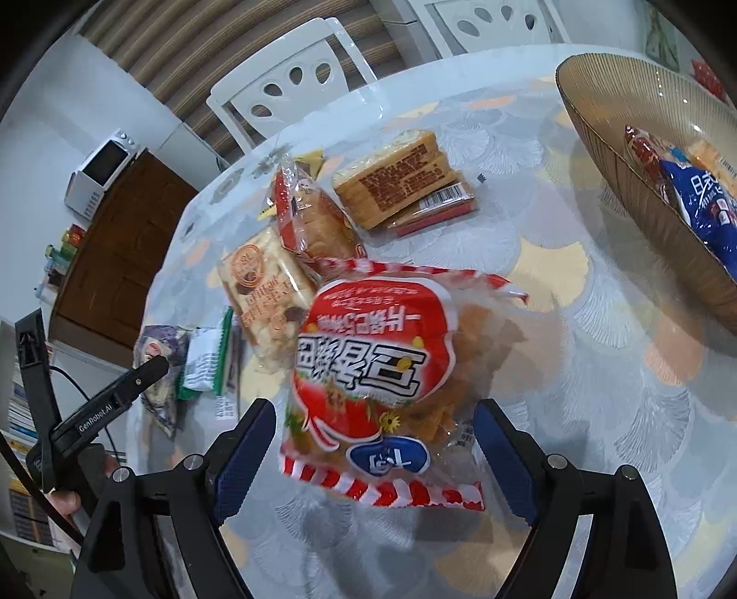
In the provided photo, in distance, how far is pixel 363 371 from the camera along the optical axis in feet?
0.32

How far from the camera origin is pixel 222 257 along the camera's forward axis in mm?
281

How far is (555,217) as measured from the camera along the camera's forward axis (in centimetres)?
13.7

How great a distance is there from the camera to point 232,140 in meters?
1.34

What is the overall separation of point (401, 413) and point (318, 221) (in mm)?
106

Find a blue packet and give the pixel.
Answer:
(705, 207)

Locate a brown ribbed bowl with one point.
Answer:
[645, 207]

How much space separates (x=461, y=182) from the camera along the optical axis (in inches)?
6.36

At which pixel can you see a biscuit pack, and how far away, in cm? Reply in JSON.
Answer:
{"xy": [263, 295], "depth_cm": 15.8}

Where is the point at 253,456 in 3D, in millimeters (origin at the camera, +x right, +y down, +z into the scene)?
(-39, 44, 83)

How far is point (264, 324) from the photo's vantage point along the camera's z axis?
0.16 metres

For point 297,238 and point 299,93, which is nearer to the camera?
point 297,238

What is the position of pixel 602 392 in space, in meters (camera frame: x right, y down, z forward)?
(0.109, 0.031, 0.099)

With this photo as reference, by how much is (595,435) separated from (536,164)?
0.580 ft

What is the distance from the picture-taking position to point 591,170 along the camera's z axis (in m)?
0.13

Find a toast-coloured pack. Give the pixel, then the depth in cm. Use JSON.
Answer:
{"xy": [401, 184], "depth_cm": 15.8}

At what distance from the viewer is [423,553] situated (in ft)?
0.35

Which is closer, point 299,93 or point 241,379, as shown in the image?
point 241,379

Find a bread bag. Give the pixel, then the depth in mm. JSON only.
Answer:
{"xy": [313, 221], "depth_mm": 140}

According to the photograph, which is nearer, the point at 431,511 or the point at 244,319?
the point at 431,511

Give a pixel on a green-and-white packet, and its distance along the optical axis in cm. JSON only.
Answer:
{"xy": [207, 359], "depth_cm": 18.8}

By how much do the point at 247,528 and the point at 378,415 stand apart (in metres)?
0.15

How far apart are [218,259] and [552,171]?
0.33 meters
